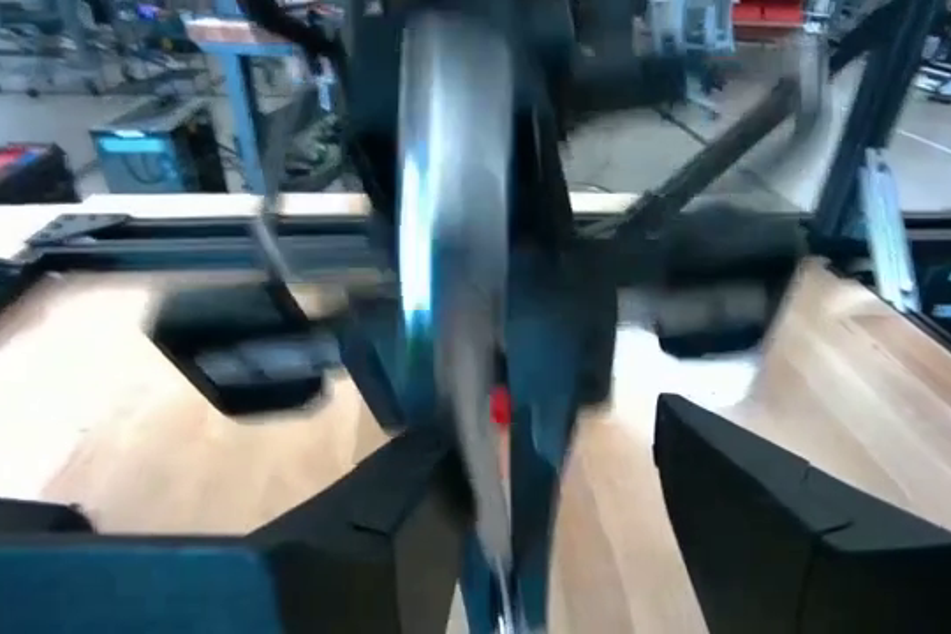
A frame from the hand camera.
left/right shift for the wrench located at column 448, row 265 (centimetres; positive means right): -2.4
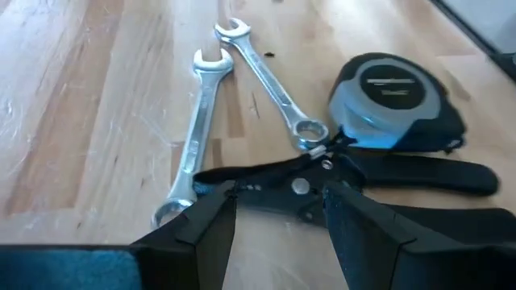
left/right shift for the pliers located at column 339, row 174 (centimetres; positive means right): 3.1
